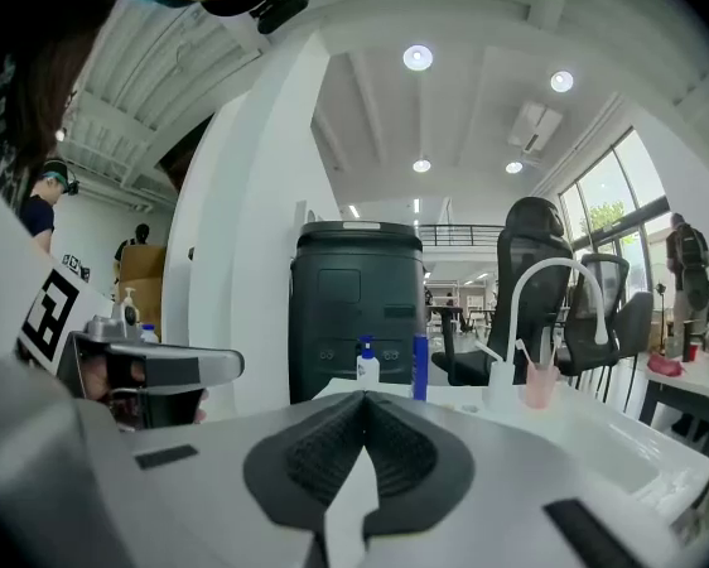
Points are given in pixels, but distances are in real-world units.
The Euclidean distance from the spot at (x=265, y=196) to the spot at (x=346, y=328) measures 0.516 m.
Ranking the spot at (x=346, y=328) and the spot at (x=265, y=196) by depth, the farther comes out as the spot at (x=346, y=328).
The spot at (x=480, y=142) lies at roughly 3.815 m from the camera.
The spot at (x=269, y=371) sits 0.540 m from the camera.
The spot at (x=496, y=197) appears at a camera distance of 5.087 m.
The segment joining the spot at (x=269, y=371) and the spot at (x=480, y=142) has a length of 6.293 m.
